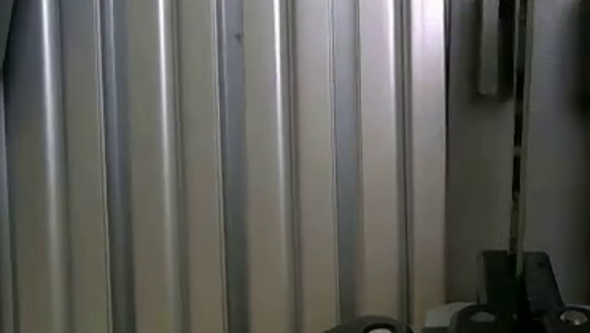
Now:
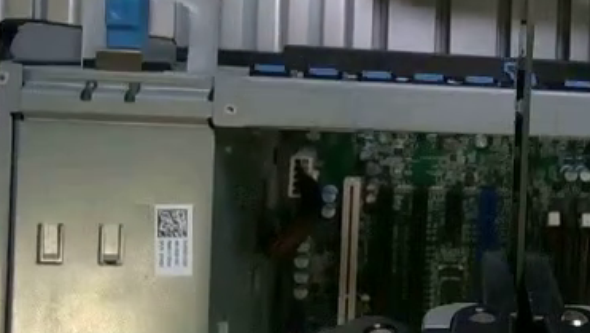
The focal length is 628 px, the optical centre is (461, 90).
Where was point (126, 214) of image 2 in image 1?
out of view
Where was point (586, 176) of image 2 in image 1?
out of view
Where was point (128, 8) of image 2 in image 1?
out of view
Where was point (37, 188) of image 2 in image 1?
out of view
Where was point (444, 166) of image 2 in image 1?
out of view
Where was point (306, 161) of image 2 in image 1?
out of view
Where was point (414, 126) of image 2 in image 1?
out of view
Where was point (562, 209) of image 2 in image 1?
out of view
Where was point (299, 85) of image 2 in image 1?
out of view
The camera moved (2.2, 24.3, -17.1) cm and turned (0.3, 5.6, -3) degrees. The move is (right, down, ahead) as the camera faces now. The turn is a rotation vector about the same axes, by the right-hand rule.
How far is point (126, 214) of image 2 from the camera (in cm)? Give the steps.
Match in image 1: out of view, so can't triangulate
Depth by eye: about 21.7 cm
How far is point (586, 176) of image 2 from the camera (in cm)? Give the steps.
Match in image 1: out of view, so can't triangulate
Depth by eye: about 38.3 cm
